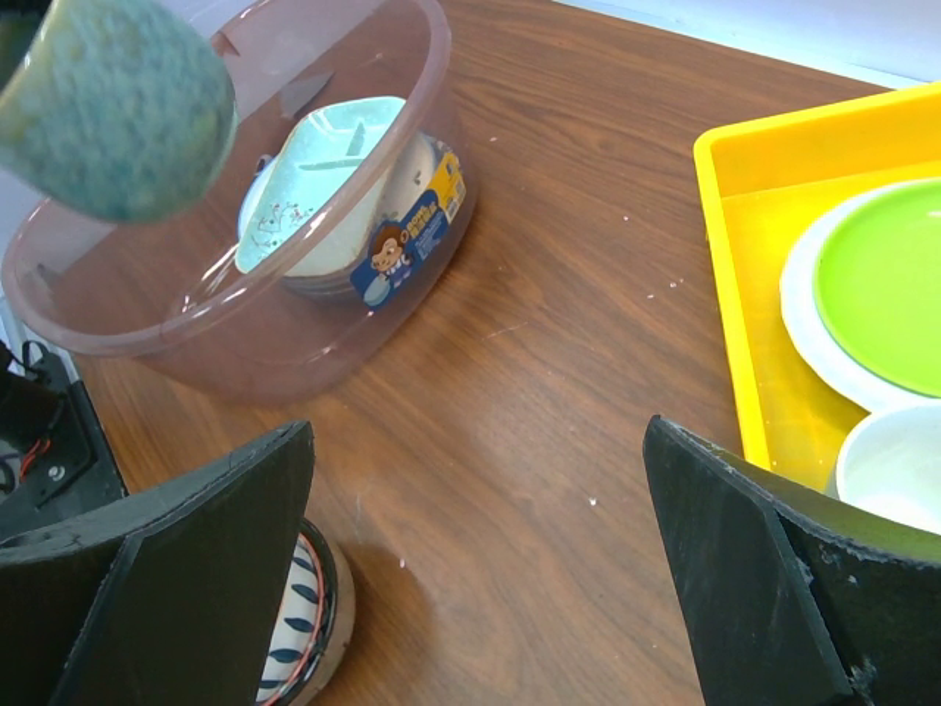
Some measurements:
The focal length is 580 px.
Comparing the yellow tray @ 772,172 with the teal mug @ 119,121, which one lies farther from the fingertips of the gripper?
The yellow tray.
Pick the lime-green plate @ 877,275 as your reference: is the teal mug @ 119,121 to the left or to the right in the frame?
Left.
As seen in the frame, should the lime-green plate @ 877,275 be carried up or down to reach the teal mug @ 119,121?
Up.
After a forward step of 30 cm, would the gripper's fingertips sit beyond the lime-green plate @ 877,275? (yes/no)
Yes.
